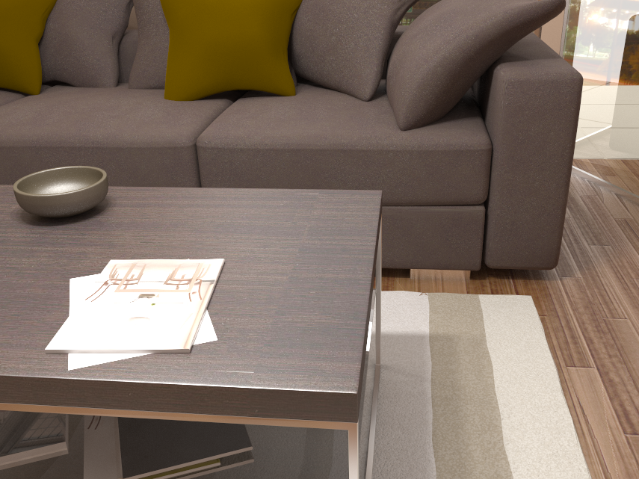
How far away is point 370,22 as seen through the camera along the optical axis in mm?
2565

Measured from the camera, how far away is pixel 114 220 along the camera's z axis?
1.61 m

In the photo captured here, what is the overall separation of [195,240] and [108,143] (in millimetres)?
1047

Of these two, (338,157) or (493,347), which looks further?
(338,157)

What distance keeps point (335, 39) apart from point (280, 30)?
0.26 metres

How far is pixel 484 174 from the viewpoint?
2.24m

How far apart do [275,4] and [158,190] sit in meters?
1.30

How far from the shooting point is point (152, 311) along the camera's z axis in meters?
1.20

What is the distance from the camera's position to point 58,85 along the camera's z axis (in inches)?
128

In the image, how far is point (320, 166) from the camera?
2293 millimetres

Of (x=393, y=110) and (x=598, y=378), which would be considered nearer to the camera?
(x=598, y=378)

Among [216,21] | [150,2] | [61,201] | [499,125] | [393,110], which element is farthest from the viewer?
[150,2]

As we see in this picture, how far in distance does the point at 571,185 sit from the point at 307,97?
147cm

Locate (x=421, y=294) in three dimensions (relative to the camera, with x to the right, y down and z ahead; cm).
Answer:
(37, 20, 236)

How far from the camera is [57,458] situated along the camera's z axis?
4.20 ft

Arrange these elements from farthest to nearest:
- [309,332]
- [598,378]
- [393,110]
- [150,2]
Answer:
1. [150,2]
2. [393,110]
3. [598,378]
4. [309,332]

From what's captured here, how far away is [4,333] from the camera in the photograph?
1156 mm

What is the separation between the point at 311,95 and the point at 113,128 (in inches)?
31.6

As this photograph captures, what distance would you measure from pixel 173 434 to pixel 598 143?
2.71 metres

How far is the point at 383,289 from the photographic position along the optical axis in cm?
240

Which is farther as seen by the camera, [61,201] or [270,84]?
[270,84]

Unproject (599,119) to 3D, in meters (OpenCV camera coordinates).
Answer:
(1.37, -0.58, 3.23)

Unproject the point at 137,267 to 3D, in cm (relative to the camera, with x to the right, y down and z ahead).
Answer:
(-37, 6, 136)
